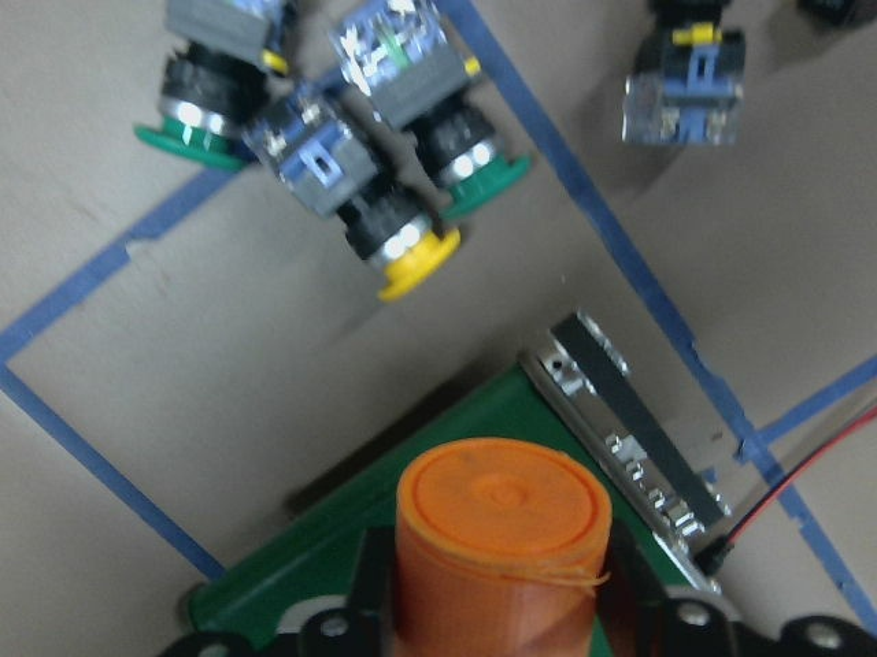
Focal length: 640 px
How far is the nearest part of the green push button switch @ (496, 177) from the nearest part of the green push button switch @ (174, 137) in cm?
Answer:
7.0
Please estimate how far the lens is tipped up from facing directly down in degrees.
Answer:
18
